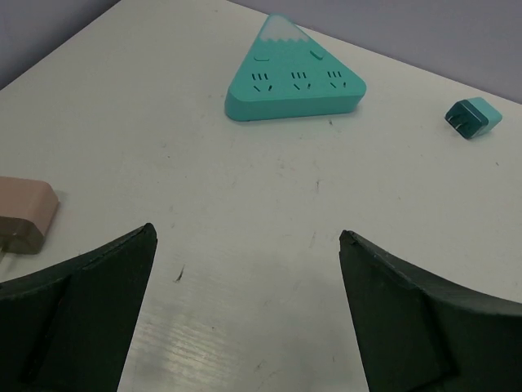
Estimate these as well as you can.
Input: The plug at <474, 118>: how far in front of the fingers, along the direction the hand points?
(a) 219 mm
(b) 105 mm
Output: a
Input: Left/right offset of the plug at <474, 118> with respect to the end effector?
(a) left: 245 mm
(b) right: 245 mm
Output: b
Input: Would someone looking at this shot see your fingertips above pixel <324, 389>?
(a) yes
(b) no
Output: a
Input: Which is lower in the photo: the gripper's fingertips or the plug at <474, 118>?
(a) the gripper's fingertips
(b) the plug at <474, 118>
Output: a
